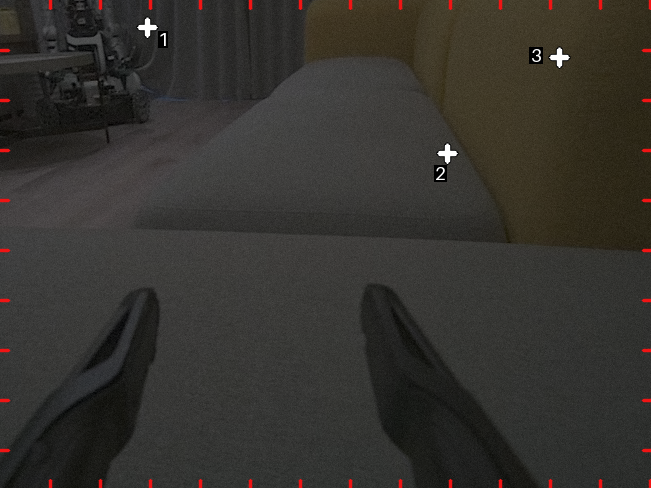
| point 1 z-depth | 12ft. |
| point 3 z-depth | 2ft. |
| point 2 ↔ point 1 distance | 11ft. |
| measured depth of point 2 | 3ft. |
